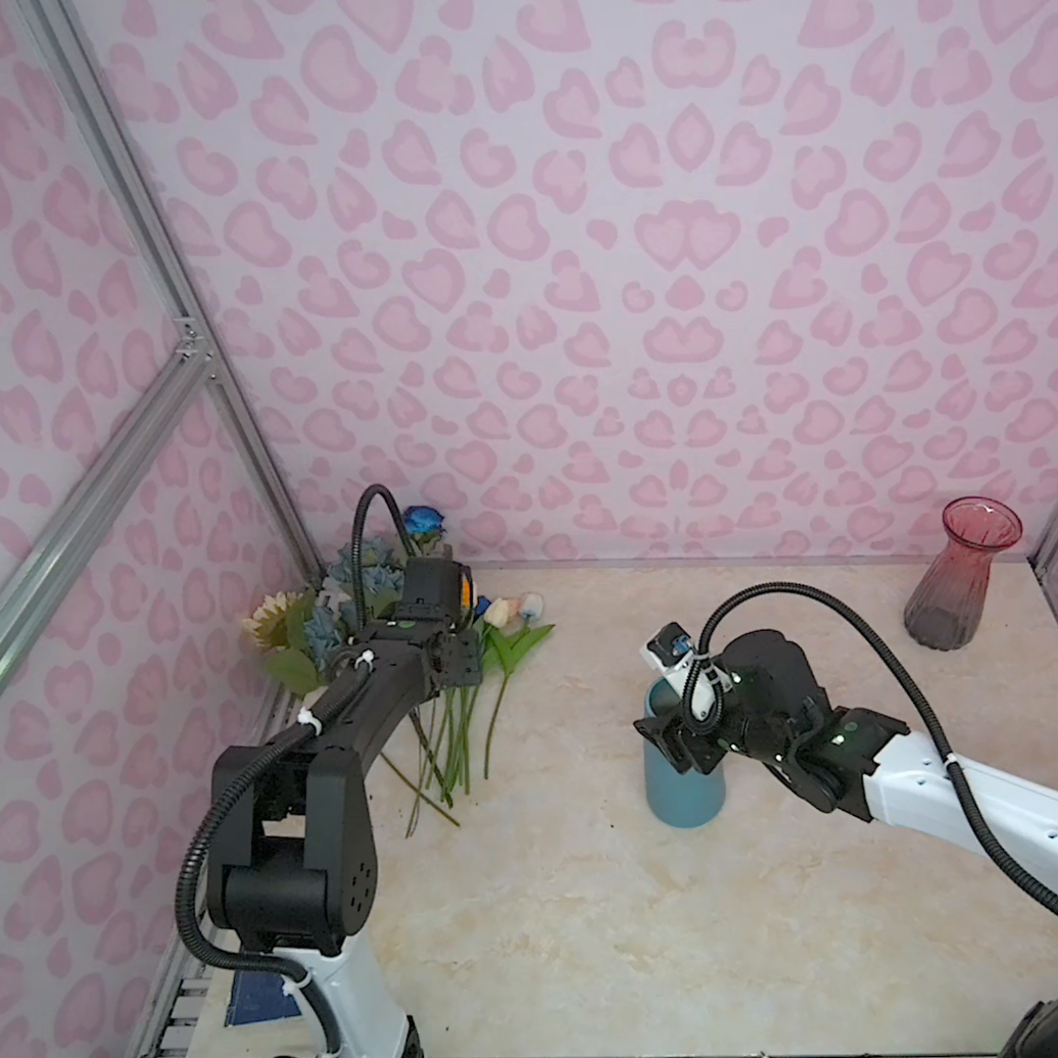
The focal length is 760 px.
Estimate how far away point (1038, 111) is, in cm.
79.8
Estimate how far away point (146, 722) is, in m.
0.867
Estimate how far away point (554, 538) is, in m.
1.223
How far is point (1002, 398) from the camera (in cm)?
104.4
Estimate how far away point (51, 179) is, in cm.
72.7
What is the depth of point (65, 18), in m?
0.702
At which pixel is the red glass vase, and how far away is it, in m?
(944, 607), 1.062 m
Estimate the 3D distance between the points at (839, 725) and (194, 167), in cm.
87.8
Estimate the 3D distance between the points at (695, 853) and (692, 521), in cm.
52.3
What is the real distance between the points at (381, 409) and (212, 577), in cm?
31.4
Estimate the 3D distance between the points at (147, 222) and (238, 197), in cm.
9.8
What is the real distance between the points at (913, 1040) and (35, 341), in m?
1.102
